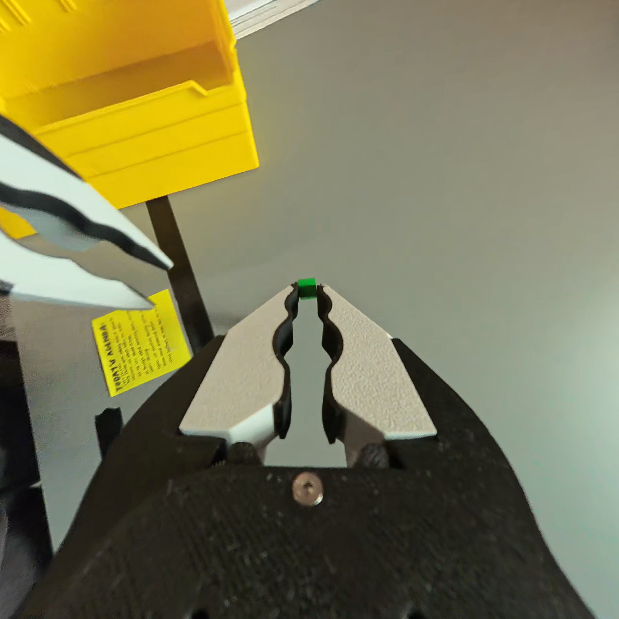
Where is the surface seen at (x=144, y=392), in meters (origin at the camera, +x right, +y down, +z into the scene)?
(-0.150, 0.075, 0.235)

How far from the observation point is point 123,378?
0.239 metres

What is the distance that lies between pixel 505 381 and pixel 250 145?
12.21 inches

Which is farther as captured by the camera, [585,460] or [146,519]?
[585,460]

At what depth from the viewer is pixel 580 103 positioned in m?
0.273

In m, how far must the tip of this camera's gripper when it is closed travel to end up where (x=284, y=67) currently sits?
0.306

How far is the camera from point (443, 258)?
0.248 meters

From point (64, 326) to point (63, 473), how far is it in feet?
0.428

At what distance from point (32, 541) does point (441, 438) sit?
35.5 centimetres

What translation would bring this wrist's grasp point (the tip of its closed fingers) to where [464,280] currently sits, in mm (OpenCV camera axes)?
(145, -13, 90)

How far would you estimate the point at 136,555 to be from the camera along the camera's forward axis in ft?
0.137

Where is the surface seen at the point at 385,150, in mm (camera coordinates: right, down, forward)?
(80, -167, 273)

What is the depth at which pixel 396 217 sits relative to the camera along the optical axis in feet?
0.846

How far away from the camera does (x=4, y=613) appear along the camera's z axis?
18.6cm

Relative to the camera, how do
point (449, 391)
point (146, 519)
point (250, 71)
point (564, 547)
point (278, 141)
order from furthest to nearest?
point (250, 71) → point (278, 141) → point (564, 547) → point (449, 391) → point (146, 519)

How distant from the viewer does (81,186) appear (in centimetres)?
15.0

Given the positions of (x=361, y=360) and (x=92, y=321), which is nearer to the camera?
(x=361, y=360)

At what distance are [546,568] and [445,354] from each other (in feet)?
0.667

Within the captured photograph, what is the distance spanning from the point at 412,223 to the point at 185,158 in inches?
8.64

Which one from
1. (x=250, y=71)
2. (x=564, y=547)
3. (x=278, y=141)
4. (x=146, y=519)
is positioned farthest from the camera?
(x=250, y=71)

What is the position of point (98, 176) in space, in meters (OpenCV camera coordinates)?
(-0.181, -0.114, 0.223)

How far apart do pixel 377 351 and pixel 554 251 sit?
0.267 metres

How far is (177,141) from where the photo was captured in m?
0.212

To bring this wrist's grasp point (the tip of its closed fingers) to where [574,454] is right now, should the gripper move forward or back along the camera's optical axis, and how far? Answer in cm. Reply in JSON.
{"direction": "forward", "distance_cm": 5.7}

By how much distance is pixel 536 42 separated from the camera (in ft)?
0.953

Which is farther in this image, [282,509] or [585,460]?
[585,460]

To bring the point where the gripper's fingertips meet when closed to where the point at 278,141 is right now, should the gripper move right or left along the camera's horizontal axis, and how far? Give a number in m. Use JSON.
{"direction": "left", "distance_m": 0.033}
